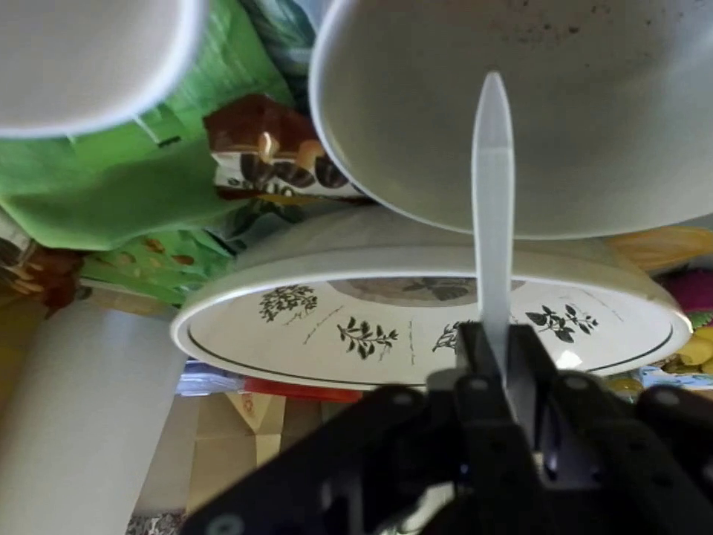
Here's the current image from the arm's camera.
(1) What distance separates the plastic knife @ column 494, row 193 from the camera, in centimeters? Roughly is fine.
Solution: 14 centimeters from the camera.
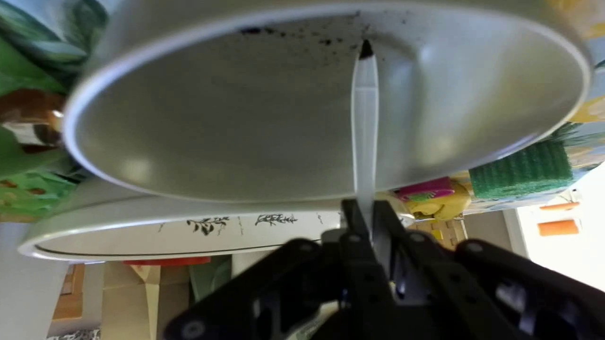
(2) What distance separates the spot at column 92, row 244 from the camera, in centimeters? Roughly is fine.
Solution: 33 centimeters from the camera.
